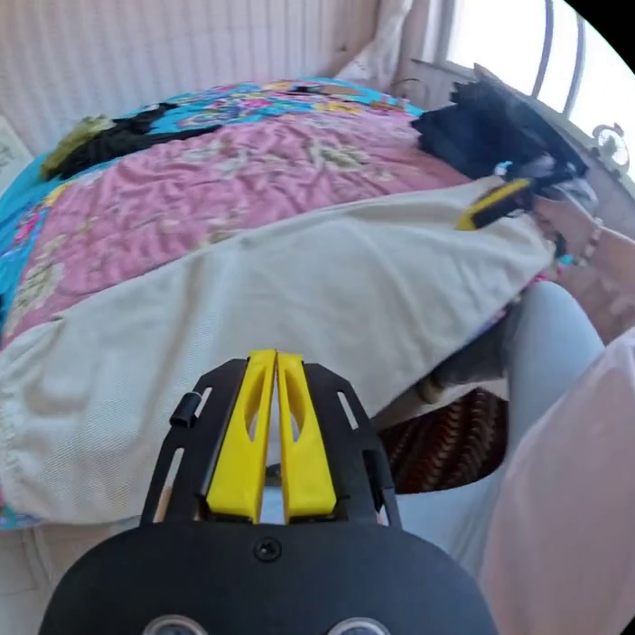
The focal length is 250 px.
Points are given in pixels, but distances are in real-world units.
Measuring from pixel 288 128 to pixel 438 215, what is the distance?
0.65 meters

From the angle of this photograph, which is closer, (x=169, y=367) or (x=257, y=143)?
(x=169, y=367)

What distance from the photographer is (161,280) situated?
0.32 metres

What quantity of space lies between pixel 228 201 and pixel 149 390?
44.5 cm

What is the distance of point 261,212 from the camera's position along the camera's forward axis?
19.30 inches

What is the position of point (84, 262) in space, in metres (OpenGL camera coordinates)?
(-0.495, 0.141, -0.399)

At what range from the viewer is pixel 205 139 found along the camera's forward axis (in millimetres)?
748

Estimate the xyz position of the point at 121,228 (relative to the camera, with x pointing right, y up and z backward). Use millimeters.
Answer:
(-436, 221, -457)

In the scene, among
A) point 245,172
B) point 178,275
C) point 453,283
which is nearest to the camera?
point 178,275

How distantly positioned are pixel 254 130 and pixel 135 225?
2.020 ft

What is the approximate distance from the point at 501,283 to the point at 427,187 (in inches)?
13.26

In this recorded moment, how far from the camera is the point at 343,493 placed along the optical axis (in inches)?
2.34

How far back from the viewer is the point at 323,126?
86.2cm

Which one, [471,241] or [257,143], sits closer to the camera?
[471,241]

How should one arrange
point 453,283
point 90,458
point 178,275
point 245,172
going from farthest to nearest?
point 245,172 > point 453,283 > point 178,275 > point 90,458

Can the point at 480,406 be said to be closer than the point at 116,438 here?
No

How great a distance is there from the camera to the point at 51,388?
19.1cm

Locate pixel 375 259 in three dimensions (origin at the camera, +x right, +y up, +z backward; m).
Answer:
(0.098, 0.097, -0.423)

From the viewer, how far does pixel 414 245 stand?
47.7cm

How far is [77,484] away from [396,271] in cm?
55.3

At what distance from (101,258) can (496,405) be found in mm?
846

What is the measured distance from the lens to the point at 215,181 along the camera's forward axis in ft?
1.90

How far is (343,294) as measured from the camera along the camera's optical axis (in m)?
0.37
